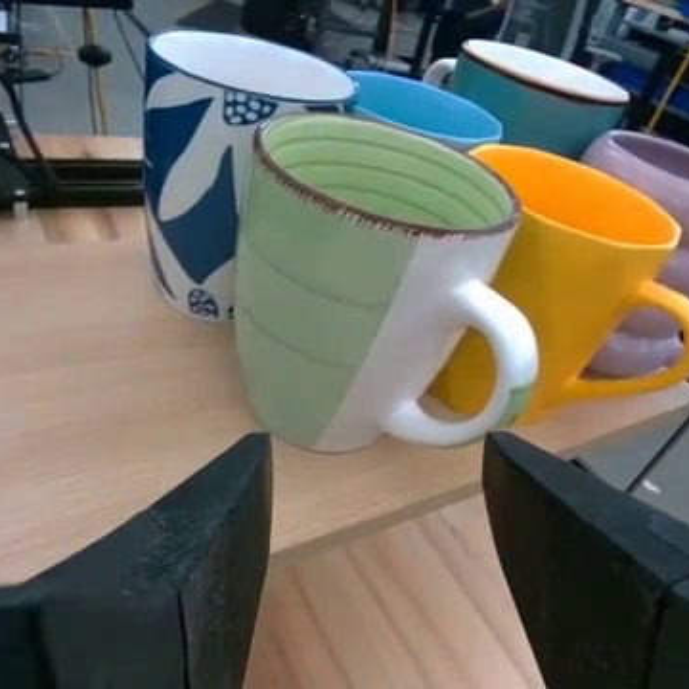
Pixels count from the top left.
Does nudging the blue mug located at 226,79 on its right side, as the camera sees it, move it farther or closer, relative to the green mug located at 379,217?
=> Farther.
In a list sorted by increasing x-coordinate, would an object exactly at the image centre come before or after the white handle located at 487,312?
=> Before.
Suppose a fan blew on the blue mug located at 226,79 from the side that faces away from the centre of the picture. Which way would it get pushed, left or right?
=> Right.
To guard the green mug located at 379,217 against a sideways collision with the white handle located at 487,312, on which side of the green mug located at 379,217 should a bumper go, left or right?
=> Right.
